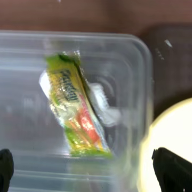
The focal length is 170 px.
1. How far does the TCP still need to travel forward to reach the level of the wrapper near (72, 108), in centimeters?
Looking down the gripper's axis, the fingertips are behind the wrapper near (72, 108) by 9.7 cm.
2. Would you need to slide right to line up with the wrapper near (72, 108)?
no
